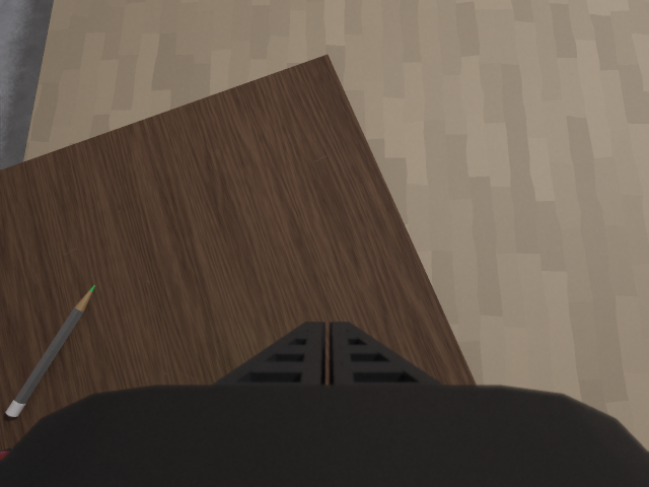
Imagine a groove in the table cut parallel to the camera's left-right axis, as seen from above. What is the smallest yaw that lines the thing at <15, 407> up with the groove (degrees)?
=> 62
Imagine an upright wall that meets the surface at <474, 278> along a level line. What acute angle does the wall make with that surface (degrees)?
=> 90
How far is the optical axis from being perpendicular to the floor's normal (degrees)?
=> 76
